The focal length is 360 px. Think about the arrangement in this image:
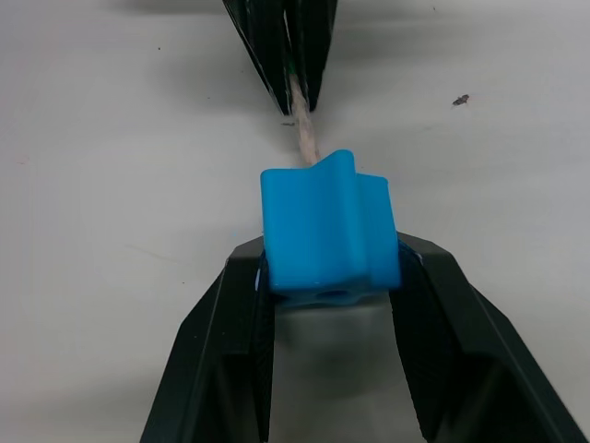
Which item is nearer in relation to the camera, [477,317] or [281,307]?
[477,317]

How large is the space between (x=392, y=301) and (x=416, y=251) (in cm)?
1.8

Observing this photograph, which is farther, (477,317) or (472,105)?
(472,105)

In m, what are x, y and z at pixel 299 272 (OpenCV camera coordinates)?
(0.001, 0.011, 0.074)

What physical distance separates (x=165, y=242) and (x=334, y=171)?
0.054 metres

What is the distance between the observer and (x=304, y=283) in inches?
2.90

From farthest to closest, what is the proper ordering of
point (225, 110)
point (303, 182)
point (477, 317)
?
1. point (225, 110)
2. point (303, 182)
3. point (477, 317)

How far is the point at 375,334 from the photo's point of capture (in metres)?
0.095

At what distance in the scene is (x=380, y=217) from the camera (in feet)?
0.268

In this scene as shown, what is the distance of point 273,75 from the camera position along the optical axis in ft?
0.326

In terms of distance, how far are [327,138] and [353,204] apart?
1.92 inches

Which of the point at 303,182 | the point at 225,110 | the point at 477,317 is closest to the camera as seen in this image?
the point at 477,317

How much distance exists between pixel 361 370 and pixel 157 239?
6.6 cm

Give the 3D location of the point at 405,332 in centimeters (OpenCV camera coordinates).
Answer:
(2.5, 2.6, 8.0)

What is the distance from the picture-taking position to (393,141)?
4.70 inches

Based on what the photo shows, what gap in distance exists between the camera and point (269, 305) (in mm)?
79

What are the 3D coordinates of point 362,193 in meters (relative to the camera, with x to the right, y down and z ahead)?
(0.015, -0.006, 0.082)

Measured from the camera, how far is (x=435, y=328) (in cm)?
6.5

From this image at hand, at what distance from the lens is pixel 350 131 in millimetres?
119

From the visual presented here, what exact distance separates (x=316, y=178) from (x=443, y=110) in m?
0.073

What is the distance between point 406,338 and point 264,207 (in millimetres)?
43

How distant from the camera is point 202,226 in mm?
105

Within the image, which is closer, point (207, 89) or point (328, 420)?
point (328, 420)
